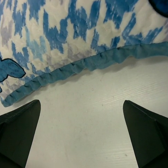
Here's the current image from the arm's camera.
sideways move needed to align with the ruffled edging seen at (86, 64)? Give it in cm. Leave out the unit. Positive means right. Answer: +1.4
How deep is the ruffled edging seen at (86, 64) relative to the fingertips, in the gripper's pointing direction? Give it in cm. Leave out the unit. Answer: 17.7
